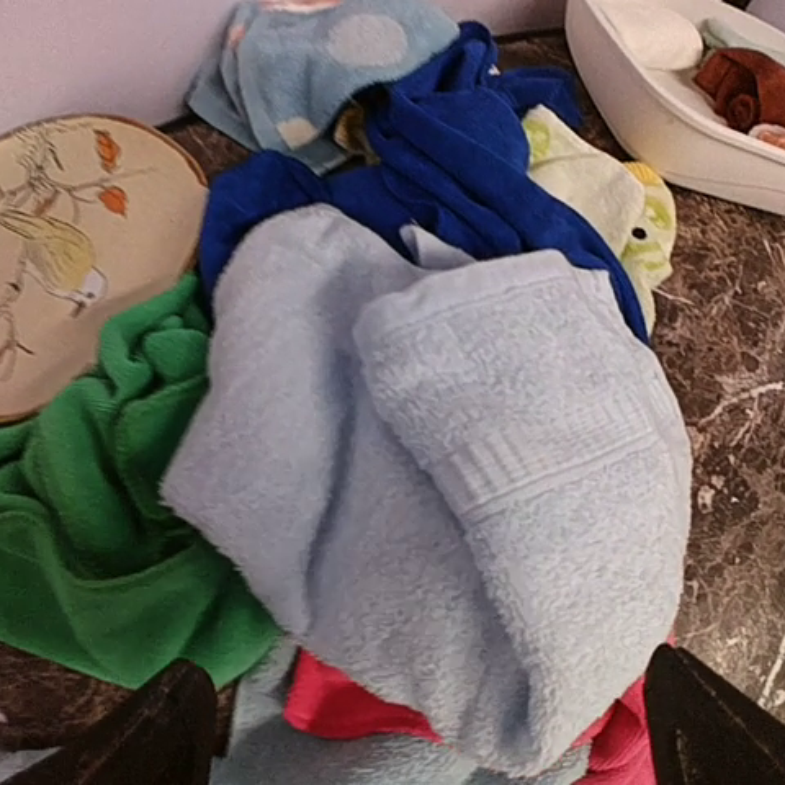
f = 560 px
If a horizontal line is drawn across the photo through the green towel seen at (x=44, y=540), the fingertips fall below it.
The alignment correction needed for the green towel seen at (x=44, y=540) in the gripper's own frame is 5 inches to the left and 1 inch down.
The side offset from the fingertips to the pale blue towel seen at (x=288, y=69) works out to 3 inches to the left.
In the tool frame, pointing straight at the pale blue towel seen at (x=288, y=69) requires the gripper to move up.
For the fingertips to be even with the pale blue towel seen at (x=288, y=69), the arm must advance 10 inches.
